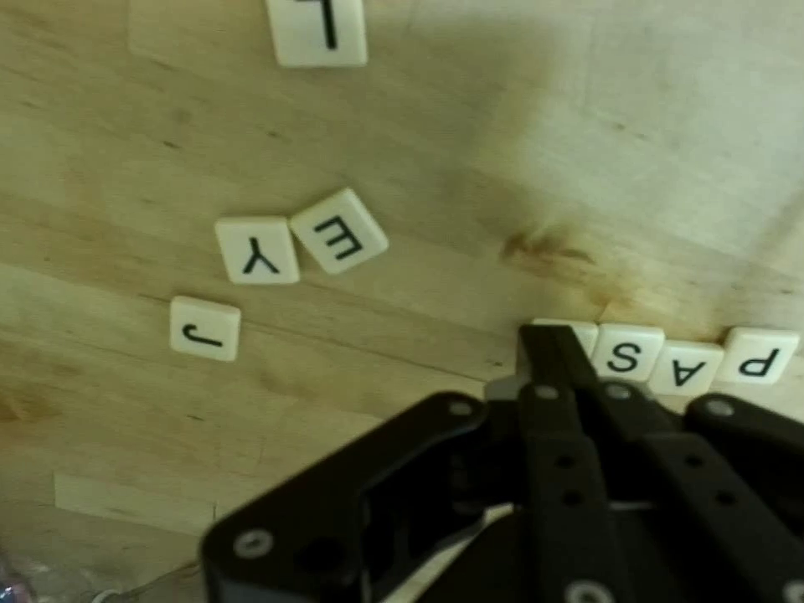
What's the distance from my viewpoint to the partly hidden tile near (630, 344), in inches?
6.9
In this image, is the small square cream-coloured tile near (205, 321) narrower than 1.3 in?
yes
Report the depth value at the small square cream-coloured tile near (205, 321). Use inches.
6.8
